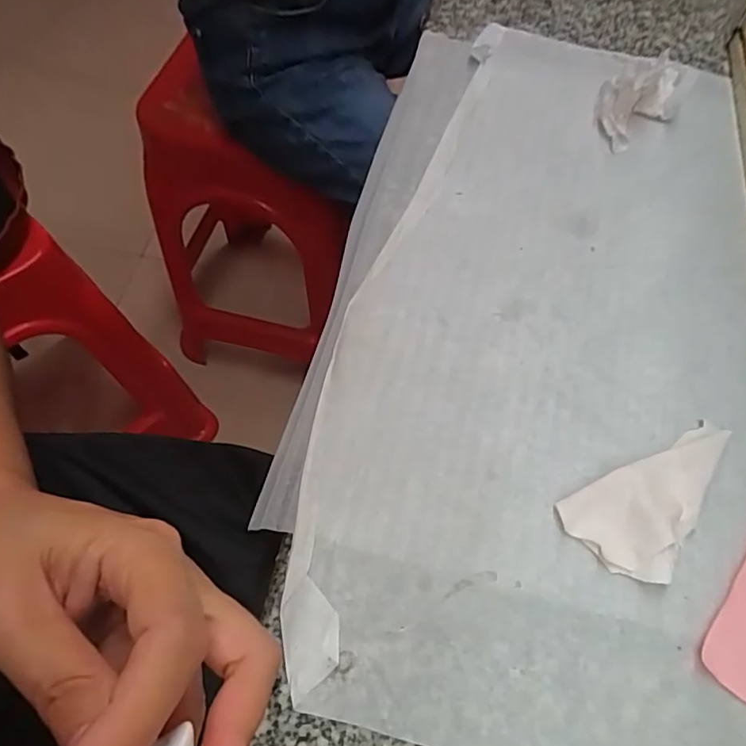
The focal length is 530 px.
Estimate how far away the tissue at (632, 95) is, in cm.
36.6
